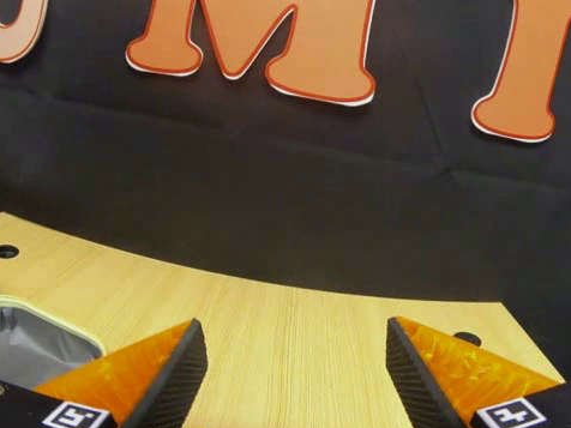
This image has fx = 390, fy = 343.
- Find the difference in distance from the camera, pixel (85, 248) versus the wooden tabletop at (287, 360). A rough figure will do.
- About 0.15 meters.
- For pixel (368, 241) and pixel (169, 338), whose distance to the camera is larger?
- Pixel (368, 241).
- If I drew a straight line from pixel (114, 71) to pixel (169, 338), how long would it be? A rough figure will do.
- About 0.52 meters.
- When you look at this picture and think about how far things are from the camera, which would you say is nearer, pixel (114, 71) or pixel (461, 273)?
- Pixel (114, 71).
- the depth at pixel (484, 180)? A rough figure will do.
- About 0.55 meters.
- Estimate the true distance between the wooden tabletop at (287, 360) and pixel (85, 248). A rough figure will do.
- About 0.44 meters.
